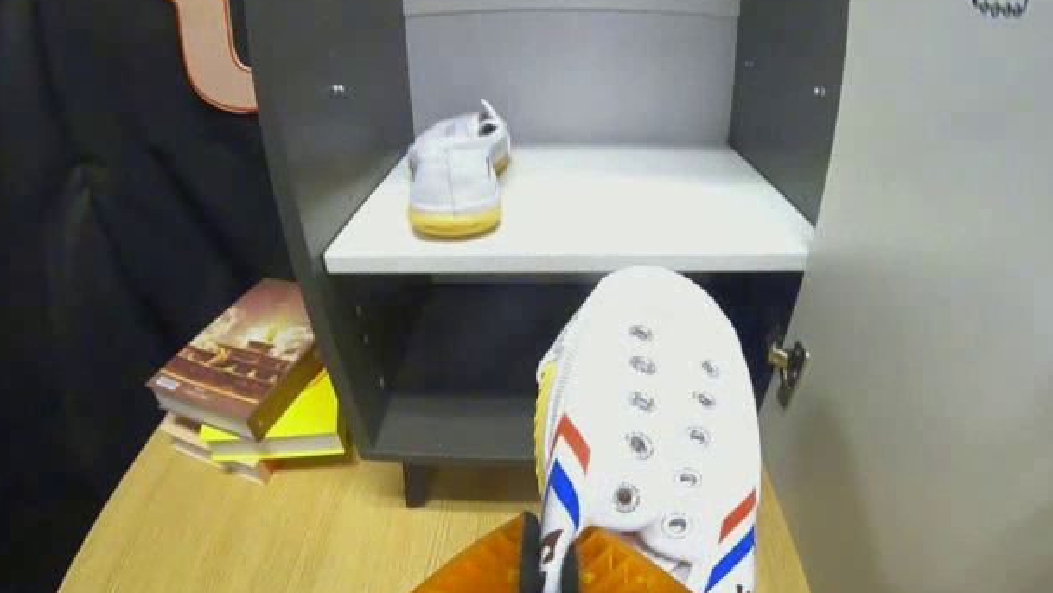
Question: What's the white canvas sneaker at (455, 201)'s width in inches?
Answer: 2.1 inches or so.

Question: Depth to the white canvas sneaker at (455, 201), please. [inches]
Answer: Roughly 13.1 inches from the viewpoint.

